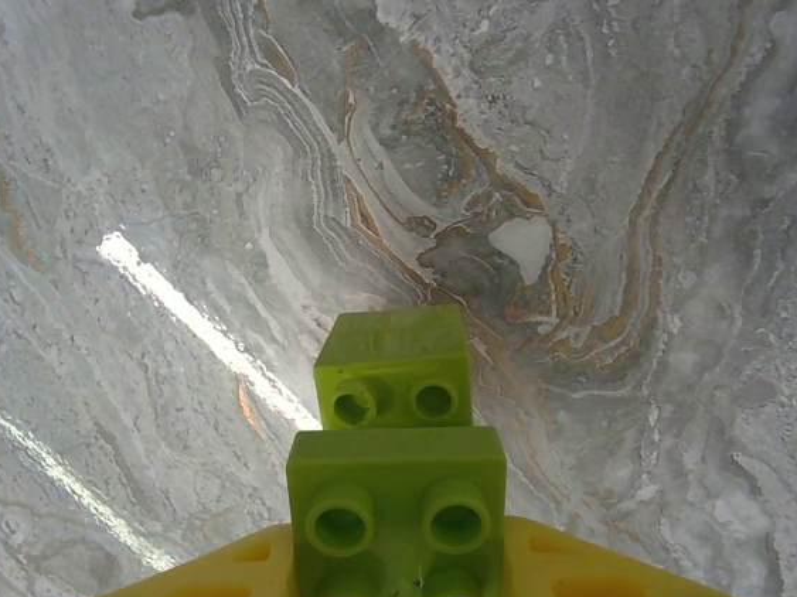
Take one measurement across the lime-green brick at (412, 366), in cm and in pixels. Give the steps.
Actual size: about 2.9 cm
Edge pixels: (314, 372), (468, 364)
Size in the image = sqrt((468 - 314)^2 + (372 - 364)^2) = 154 px
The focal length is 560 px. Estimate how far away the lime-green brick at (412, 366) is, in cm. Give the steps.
Depth = focal length * actual size / size in the image = 560 * 2.9 / 154 = 10.5 cm
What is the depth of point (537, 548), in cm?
8.0
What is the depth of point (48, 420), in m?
0.21
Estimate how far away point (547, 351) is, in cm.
18.8
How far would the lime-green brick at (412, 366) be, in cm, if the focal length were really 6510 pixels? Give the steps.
Depth = focal length * actual size / size in the image = 6510 * 2.9 / 154 = 122.6 cm
